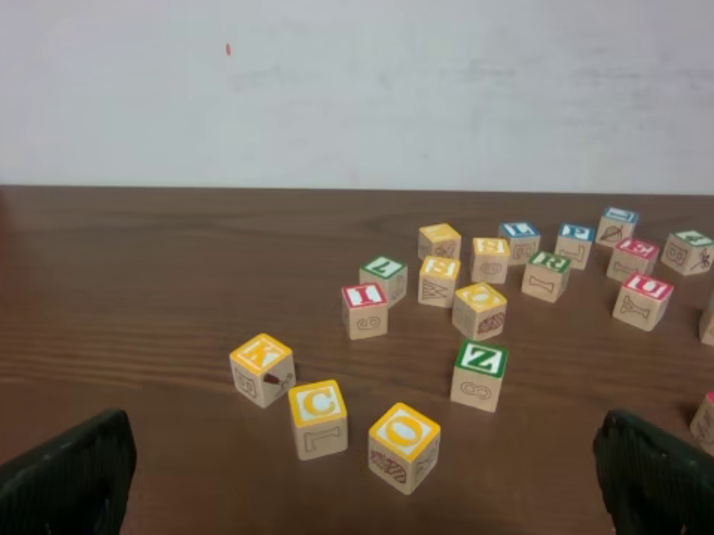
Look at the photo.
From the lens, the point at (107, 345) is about 36.8 cm away.
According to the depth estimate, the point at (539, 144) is 57.5 cm from the camera.
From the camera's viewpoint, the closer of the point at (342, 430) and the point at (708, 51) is the point at (342, 430).
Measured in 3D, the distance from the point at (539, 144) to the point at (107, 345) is 50.2 cm.
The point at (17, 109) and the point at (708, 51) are 80.6 cm apart.
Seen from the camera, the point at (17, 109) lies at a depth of 60.0 cm.
